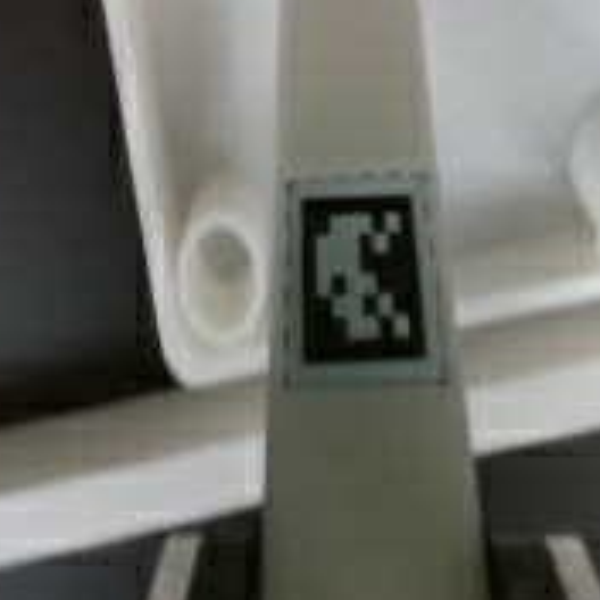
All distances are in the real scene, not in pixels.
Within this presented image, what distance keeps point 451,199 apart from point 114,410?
0.158 metres

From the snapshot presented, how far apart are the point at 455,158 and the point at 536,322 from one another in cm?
5.4

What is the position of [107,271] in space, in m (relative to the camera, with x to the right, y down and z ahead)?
(-0.081, -0.007, 0.233)

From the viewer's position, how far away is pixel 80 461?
0.233 m

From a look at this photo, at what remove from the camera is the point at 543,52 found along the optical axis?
0.701ft

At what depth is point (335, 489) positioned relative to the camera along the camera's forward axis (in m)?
0.078

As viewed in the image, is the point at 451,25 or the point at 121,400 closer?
the point at 451,25

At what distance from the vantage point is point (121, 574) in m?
0.276

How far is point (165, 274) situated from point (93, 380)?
56mm

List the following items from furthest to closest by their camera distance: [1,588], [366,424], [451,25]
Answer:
[1,588], [451,25], [366,424]

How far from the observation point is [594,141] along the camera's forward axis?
215mm

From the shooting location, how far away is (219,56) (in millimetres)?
210

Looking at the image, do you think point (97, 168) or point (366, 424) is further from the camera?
point (97, 168)

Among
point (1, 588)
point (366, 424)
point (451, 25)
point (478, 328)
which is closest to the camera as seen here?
point (366, 424)

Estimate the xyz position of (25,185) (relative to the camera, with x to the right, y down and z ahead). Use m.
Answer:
(-0.109, -0.026, 0.222)

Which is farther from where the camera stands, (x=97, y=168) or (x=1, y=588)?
(x=1, y=588)

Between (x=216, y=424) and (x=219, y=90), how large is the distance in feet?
0.261

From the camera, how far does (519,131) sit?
8.75 inches

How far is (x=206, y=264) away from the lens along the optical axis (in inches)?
8.89

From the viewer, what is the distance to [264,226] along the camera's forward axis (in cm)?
21.4

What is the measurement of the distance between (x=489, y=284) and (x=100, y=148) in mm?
165

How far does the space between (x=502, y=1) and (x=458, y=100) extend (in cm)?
2.7

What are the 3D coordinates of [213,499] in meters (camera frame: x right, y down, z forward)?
(-0.037, 0.047, 0.232)
